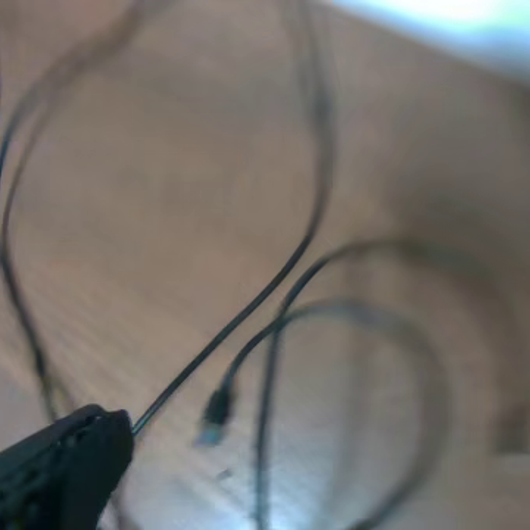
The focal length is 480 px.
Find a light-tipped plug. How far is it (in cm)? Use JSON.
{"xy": [217, 414], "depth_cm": 29.4}
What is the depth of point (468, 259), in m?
0.305
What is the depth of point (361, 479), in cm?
27.8
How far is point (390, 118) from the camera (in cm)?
33.5
